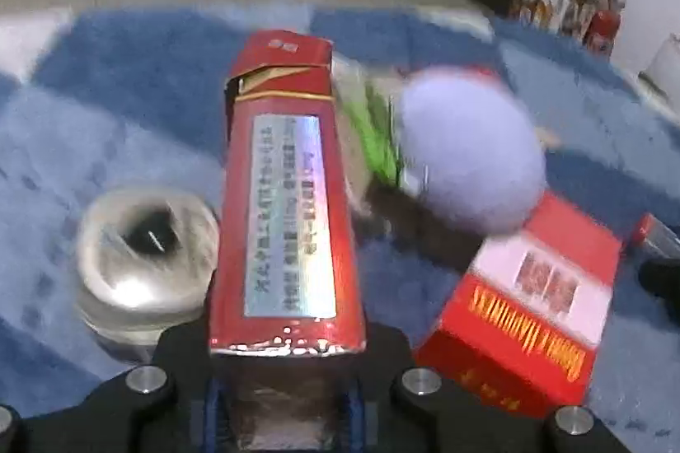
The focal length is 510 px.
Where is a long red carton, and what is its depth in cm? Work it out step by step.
Location: (288, 208)
Edge pixels: (220, 240), (354, 240)
Size in the image = 354 - 220 = 134 px
Physical size ~ 2.4 cm
Depth = focal length * physical size / size in the image = 510 * 2.4 / 134 = 9.1 cm
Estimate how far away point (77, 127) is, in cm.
20.0
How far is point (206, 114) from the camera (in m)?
0.219
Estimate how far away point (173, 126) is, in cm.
21.0
